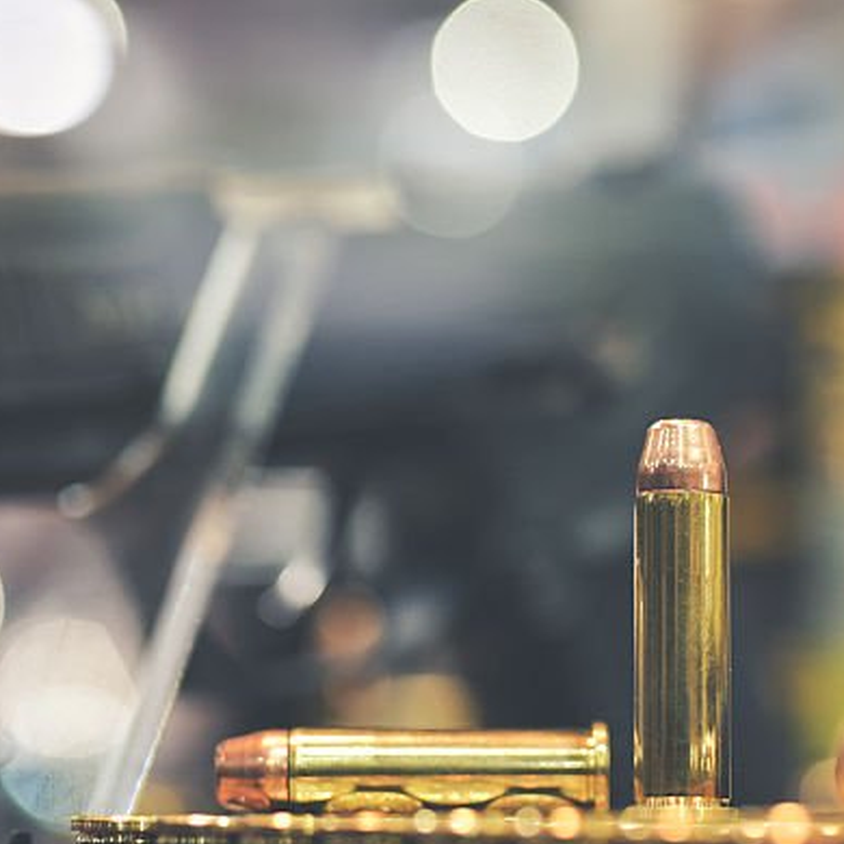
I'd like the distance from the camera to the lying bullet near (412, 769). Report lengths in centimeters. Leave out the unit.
22.5
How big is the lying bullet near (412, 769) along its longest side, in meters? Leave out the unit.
0.038
